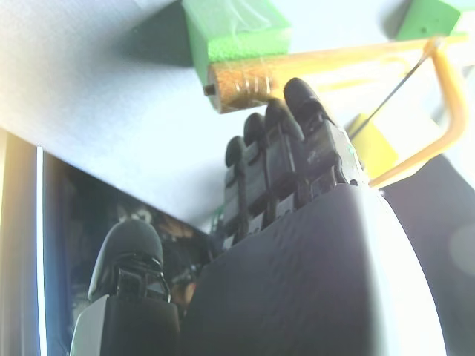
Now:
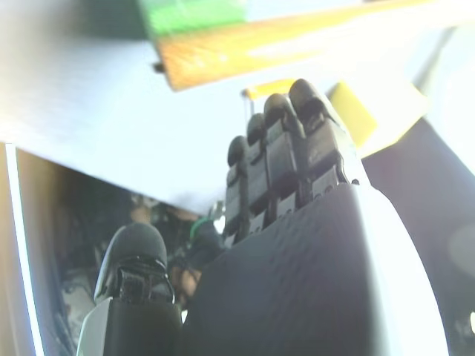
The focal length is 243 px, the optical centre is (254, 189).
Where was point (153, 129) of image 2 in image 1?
[184, 149]
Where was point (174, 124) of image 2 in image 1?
[204, 145]
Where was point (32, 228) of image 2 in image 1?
[51, 240]
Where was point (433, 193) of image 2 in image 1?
[454, 227]
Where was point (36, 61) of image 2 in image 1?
[91, 81]
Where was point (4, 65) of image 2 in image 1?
[63, 82]
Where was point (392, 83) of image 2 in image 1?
[413, 116]
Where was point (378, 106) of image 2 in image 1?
[399, 137]
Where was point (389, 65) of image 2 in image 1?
[408, 100]
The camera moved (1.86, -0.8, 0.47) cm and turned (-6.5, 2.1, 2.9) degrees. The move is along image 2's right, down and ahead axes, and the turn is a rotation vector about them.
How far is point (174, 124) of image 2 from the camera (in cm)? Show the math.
Match in image 1: (204, 145)
Lens distortion: small
Corrected for the turn = (204, 145) rotated by (6.5, -2.1, -2.9) degrees = (190, 118)
Disparity in x = 190 − 174 = 16 px
Pixels from centre = 190 − 254 = -64 px
Depth = (focal length × move right − pixels from centre × move ahead) / disparity = (243 × 1.86 − (-64) × 0.47) / 16 = (451.98 − (-30.08)) / 16 = 482.06 / 16 = 30.1 cm
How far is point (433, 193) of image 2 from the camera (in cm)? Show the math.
Match in image 1: (454, 227)
Lens distortion: small
Corrected for the turn = (454, 227) rotated by (6.5, -2.1, -2.9) degrees = (439, 189)
Disparity in x = 439 − 433 = 6 px, too small to triangulate
Depth by eye ≈ 56.4 cm
